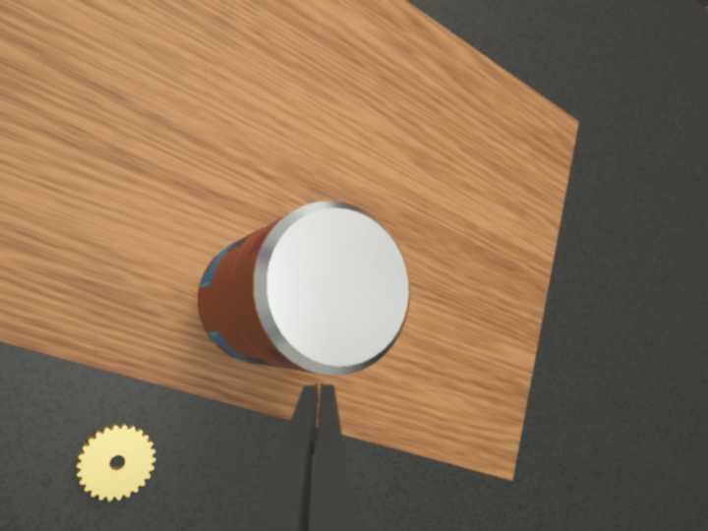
You point straight at the gear located at x=121, y=475 after moving 0.108 m to the left and 0.134 m down.
The distance from the fingertips to the can located at x=309, y=292 is 0.086 m.
Measured left/right from the fingertips, pixel x=242, y=236 sits 0.058 m to the left.
